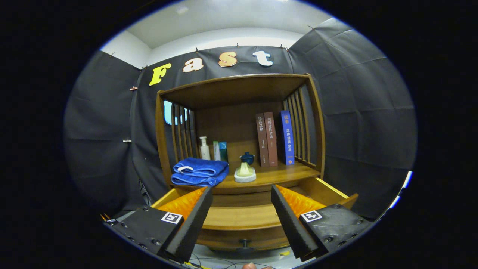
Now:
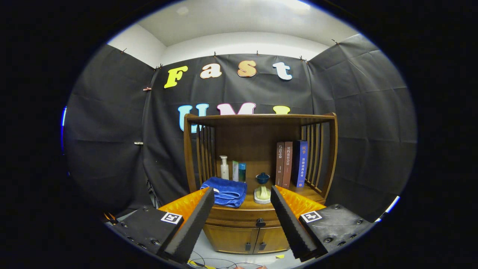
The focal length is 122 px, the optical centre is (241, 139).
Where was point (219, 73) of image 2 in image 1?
[201, 66]
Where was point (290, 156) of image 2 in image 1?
[272, 128]
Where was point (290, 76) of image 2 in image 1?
[271, 62]
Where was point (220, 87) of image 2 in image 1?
[202, 79]
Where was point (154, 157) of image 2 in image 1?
[143, 154]
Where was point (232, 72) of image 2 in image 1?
[213, 63]
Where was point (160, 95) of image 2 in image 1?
[145, 93]
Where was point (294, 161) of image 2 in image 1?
[278, 134]
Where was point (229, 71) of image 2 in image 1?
[210, 63]
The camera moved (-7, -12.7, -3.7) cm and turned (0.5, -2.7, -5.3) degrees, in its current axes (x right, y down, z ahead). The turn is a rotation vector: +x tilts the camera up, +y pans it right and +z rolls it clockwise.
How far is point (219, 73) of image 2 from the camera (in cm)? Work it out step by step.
Same point in image 1: (201, 66)
Lens distortion: too large to triangulate
Depth ≈ 109.4 cm
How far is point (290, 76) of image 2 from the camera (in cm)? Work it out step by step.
Same point in image 1: (271, 62)
Lens distortion: too large to triangulate
Depth ≈ 108.5 cm
